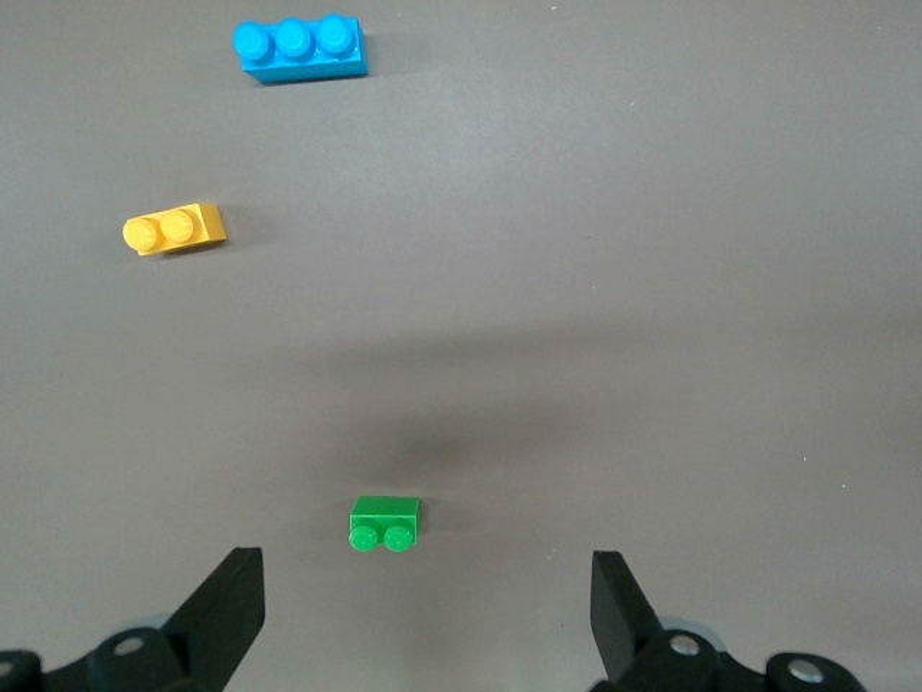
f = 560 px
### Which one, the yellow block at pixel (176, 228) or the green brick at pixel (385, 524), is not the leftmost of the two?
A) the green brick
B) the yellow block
A)

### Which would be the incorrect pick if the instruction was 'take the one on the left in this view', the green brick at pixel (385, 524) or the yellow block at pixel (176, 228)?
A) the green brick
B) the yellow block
A)

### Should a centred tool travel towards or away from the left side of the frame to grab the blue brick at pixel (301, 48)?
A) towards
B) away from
A)

